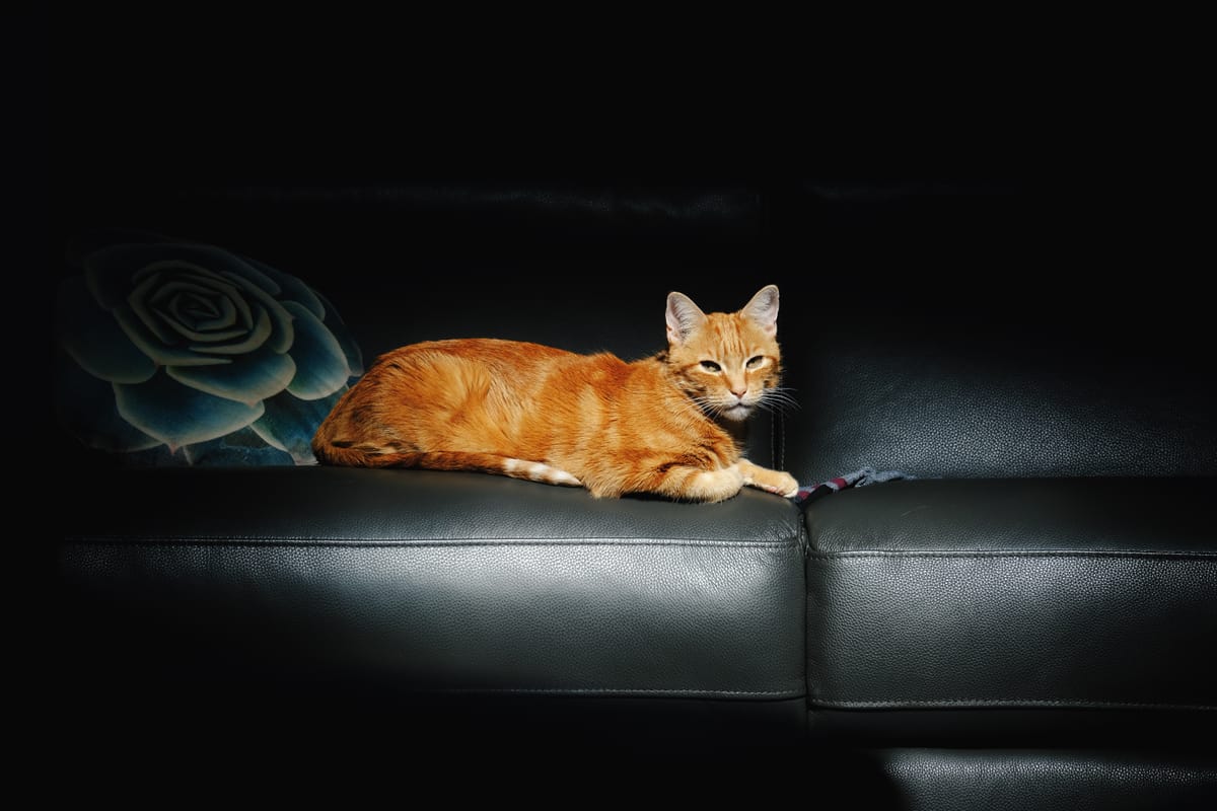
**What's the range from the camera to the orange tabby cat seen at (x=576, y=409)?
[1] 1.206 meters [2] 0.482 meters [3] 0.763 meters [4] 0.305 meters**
[1] 1.206 meters

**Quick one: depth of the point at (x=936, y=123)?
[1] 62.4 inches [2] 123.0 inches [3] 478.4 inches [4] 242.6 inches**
[1] 62.4 inches

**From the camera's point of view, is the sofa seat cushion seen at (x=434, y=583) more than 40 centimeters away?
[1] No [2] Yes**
[2] Yes

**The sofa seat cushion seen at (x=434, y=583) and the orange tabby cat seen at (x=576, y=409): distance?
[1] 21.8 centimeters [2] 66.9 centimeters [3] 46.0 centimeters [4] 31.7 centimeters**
[4] 31.7 centimeters

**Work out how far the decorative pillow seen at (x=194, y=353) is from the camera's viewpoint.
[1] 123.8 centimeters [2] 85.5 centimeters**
[1] 123.8 centimeters

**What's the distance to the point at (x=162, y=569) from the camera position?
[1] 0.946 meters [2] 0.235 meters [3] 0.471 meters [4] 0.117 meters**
[1] 0.946 meters

